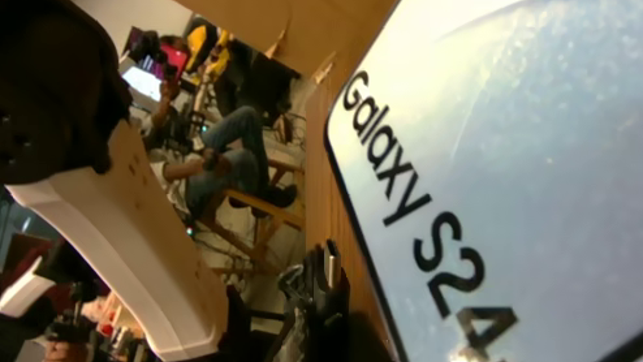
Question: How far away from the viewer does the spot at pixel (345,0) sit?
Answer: 75.3 centimeters

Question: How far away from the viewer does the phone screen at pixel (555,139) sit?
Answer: 4.4 centimeters

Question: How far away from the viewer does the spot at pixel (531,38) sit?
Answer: 5.1 centimeters

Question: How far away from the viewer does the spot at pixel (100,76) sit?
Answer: 24.2 centimeters

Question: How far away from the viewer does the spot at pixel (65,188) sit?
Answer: 23.5 centimeters

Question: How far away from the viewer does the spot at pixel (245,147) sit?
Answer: 192.2 centimeters

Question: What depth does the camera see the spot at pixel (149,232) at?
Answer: 27.9 centimeters

